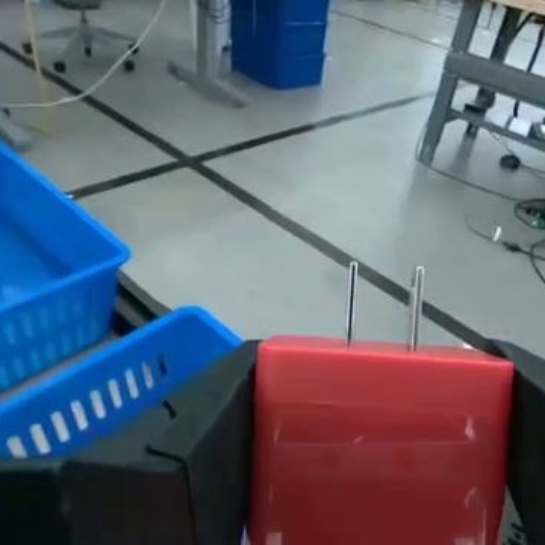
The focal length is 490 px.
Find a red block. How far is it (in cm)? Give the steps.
Location: (382, 417)
Opposite edges: (255, 439), (506, 449)
Span in the image = √((506 − 255)² + (449 − 439)²) = 251 px
Actual span ≈ 4.2 cm
Depth = focal length × actual span ÷ span in the image = 490 × 4.2 ÷ 251 = 8.2 cm
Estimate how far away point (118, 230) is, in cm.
168.7
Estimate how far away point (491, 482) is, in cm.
8.1
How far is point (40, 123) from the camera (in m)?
2.219
